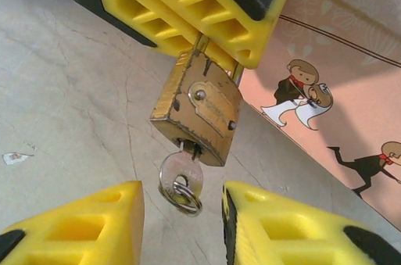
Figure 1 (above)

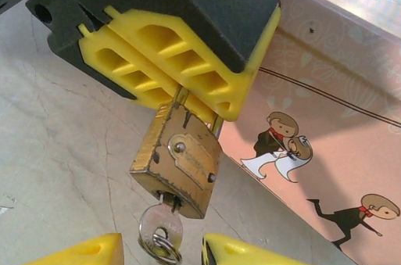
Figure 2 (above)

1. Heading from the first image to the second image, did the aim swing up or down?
Up
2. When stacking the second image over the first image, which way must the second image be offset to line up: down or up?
Up
